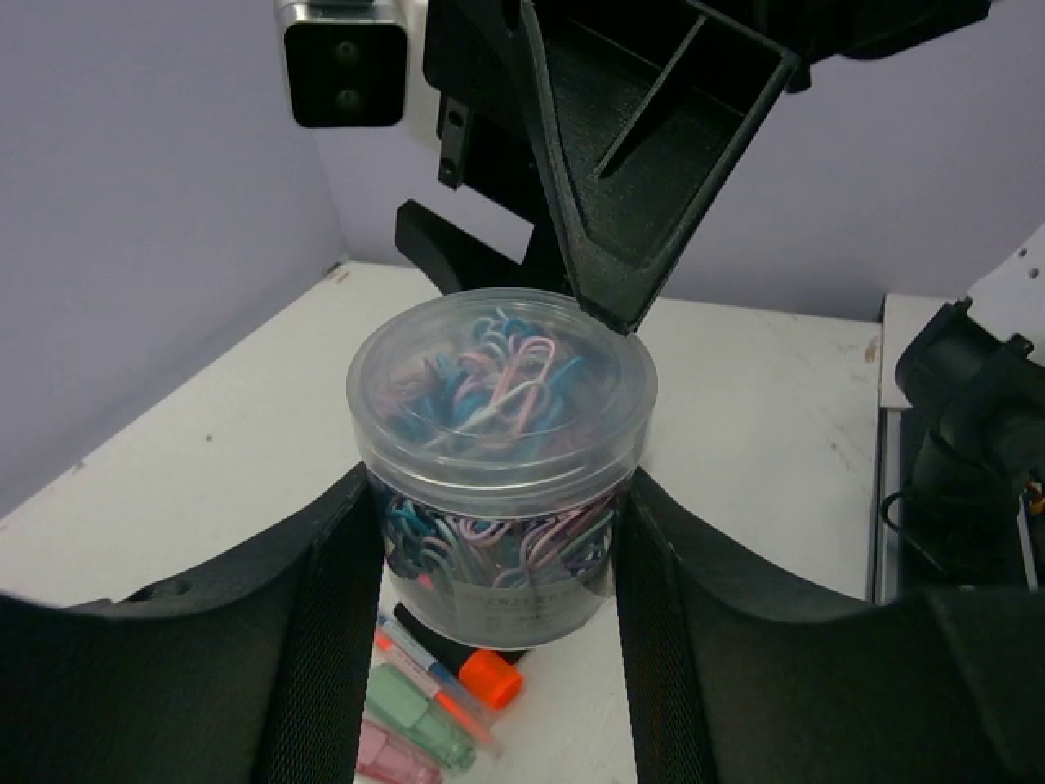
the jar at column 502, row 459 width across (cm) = 4.7
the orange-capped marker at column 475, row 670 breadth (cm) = 3.7
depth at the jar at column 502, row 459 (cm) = 9.9
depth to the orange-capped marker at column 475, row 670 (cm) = 38.9
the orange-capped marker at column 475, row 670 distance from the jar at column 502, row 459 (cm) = 33.1
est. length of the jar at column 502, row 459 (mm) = 73
